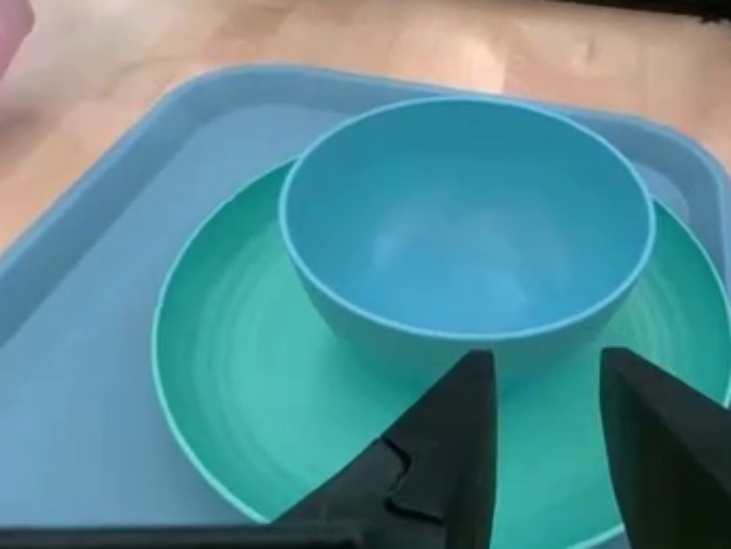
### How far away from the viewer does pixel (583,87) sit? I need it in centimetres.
The z-distance from the camera to pixel (583,87) is 49.1 centimetres.

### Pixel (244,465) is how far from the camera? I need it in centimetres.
The depth of pixel (244,465) is 27.9 centimetres.

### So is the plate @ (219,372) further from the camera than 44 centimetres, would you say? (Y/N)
N.

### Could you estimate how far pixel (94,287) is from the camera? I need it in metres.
Pixel (94,287) is at a depth of 0.376 metres.

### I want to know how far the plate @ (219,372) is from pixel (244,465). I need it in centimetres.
The plate @ (219,372) and pixel (244,465) are 5.3 centimetres apart.

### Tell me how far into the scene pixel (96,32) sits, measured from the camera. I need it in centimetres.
The range from the camera to pixel (96,32) is 57.8 centimetres.

